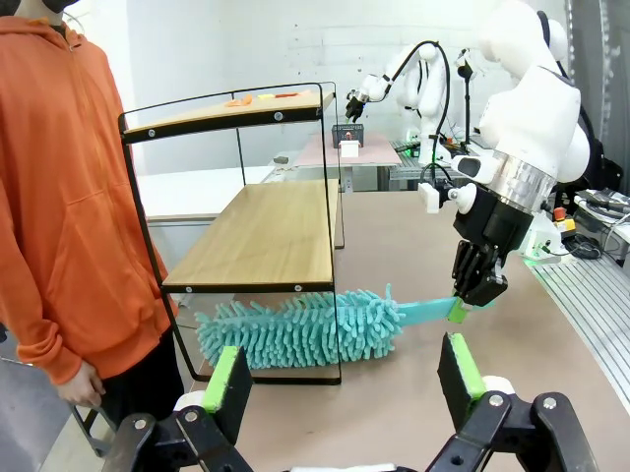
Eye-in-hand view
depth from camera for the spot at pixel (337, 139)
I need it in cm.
218.7
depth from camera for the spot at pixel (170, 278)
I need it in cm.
39.8
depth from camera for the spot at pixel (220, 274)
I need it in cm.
40.0
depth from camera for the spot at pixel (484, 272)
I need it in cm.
39.6
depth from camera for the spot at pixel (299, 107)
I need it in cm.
29.2
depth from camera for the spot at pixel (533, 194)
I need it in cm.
36.0
